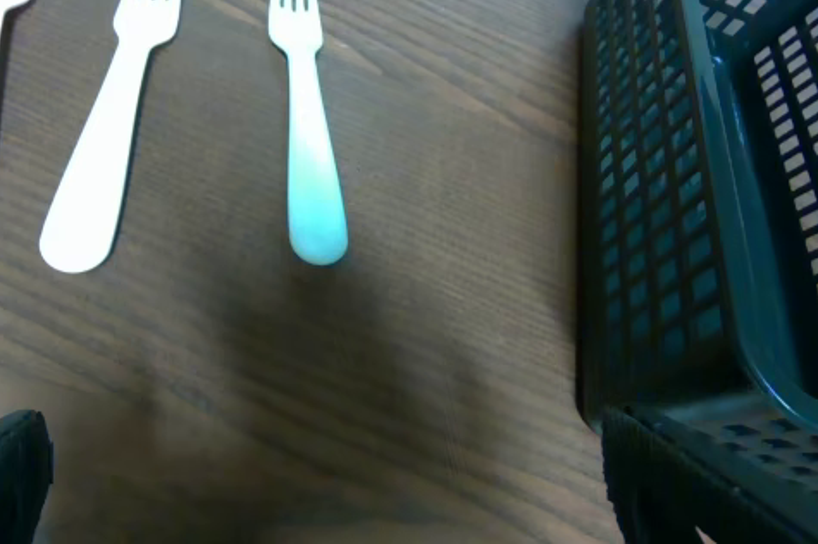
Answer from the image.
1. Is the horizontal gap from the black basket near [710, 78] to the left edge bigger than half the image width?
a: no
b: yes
b: yes
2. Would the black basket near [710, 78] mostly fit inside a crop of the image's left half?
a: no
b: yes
a: no
